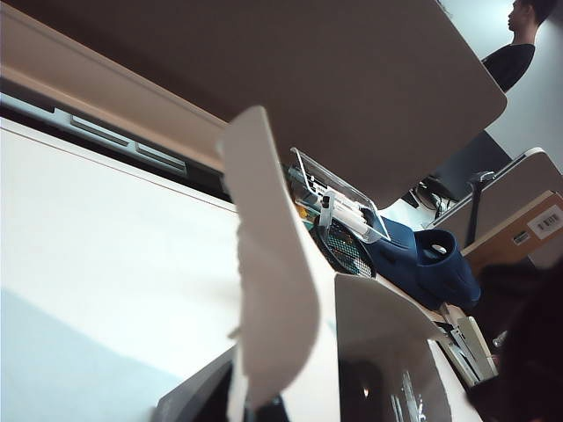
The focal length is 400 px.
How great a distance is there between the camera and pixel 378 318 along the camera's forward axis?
0.22 meters

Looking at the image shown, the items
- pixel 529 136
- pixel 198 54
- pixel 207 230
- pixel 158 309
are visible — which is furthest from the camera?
pixel 529 136

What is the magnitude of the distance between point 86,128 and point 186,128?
130 mm

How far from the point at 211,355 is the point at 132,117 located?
12.16 inches

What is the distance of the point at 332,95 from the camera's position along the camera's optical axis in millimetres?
600

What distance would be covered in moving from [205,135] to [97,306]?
0.994 ft

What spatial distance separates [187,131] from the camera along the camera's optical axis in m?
0.53

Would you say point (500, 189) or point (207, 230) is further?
point (500, 189)

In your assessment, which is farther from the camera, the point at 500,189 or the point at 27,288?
the point at 500,189

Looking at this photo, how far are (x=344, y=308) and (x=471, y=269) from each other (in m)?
0.70

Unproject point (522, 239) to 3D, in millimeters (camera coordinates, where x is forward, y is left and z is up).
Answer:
(775, -450, -53)

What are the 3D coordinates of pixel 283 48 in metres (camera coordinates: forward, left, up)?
(0.522, 0.007, 0.213)

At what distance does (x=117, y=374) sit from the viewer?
274mm

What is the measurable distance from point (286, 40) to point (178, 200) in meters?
0.25

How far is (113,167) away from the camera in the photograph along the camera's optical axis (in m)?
0.41

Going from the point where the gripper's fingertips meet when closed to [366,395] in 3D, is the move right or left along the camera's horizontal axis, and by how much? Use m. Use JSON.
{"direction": "right", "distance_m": 0.053}

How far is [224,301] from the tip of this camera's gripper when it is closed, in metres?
0.31

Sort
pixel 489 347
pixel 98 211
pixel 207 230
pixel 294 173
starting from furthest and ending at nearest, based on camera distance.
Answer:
pixel 489 347 → pixel 294 173 → pixel 207 230 → pixel 98 211

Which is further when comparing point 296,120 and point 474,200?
point 474,200

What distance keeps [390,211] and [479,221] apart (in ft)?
0.68

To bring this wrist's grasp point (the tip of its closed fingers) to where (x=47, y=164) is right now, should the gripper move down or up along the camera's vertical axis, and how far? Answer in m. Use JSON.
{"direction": "up", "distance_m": 0.080}

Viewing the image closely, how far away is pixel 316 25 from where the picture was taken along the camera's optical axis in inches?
20.17

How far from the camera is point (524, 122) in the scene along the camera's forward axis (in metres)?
2.65

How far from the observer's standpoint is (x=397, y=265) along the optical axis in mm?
695

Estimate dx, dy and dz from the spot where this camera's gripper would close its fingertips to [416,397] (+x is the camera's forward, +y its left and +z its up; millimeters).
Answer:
(117, -76, -60)

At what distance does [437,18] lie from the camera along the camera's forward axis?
55.3 centimetres

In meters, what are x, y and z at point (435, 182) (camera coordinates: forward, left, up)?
(1.435, -0.526, 0.107)
